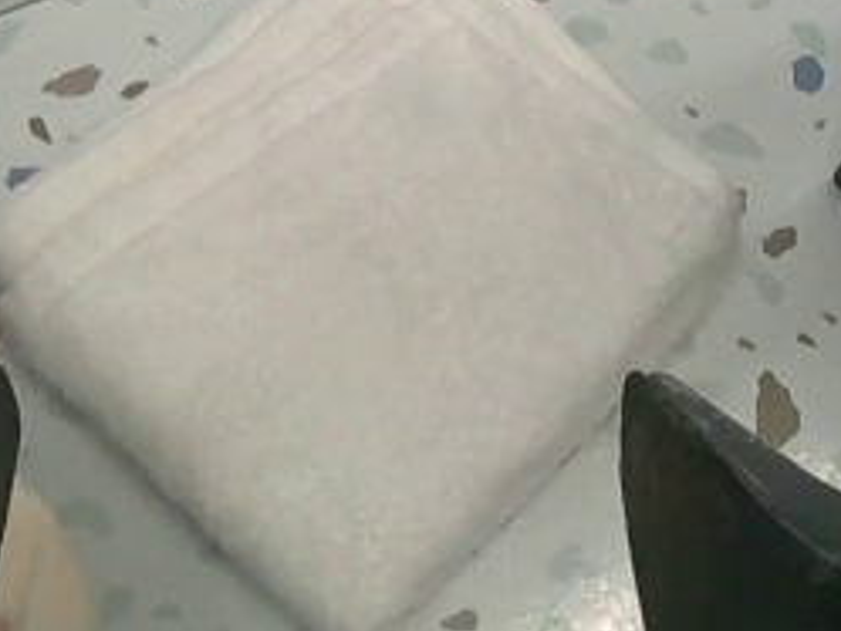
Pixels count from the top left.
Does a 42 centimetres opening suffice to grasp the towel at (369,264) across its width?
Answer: yes
